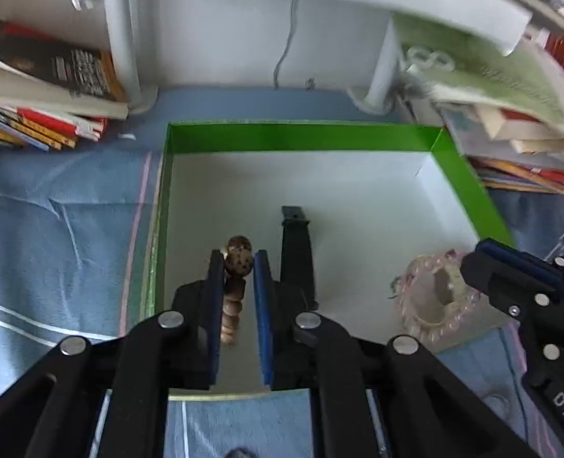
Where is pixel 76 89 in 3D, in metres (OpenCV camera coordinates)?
(-0.215, -0.142, 0.259)

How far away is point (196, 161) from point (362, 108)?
0.274m

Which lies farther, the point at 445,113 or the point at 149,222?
the point at 445,113

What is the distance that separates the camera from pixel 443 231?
309 mm

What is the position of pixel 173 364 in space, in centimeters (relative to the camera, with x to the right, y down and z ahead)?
(-2.6, 3.5, 7.2)

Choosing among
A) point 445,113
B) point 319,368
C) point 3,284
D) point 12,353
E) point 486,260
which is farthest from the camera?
point 445,113

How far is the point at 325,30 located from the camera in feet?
1.265

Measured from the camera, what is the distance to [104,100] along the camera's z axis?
0.280m

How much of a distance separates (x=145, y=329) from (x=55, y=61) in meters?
0.360

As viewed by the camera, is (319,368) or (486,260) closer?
(319,368)

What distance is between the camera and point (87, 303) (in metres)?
0.211

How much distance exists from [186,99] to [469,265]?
15.23 inches

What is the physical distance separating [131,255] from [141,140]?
0.146 metres

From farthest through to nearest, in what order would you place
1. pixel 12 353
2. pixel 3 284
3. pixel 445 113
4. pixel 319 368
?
pixel 445 113, pixel 3 284, pixel 12 353, pixel 319 368

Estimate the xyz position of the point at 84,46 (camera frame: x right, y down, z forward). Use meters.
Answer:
(-0.261, -0.238, 0.312)

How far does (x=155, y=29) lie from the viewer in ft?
1.100

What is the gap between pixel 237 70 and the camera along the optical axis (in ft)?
1.376

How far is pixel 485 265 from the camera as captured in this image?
0.128m

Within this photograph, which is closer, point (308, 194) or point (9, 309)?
point (9, 309)

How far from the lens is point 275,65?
42.2cm

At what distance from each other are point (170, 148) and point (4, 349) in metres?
0.219

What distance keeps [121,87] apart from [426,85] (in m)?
0.334

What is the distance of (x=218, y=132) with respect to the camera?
248 millimetres
